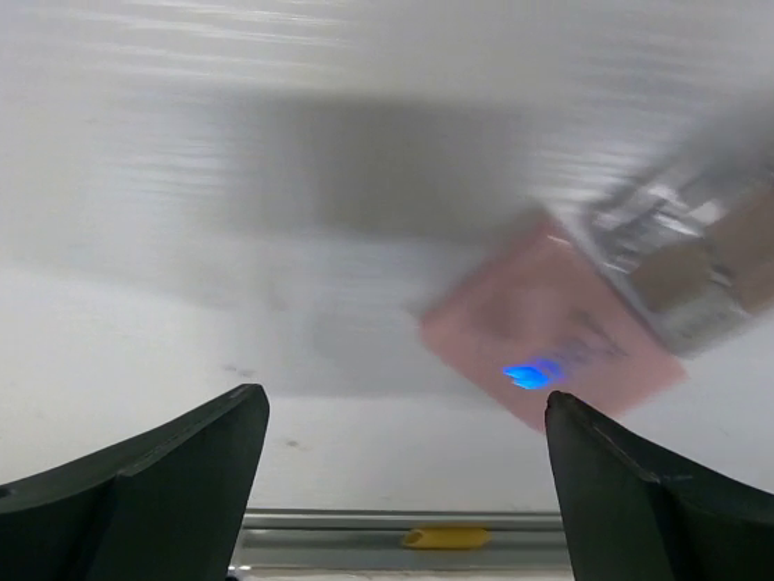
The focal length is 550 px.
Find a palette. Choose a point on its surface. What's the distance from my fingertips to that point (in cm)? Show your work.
Where the fingertips would meet: at (403, 399), depth ~ 14.9 cm
Palette: at (550, 341), depth ~ 16.4 cm
Ahead = object depth - fingertip depth = 16.4 - 14.9 = 1.5 cm
Right of the fingertips ~ 4.4 cm
Down from the fingertips ~ -1.6 cm
Total distance = sqrt(ahead**2 + right**2 + down**2) = sqrt(1.5**2 + 4.4**2 + (-1.6)**2) = 4.9 cm
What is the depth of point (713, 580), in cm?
6.4
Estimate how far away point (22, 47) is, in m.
0.116
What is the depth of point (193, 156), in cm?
13.2
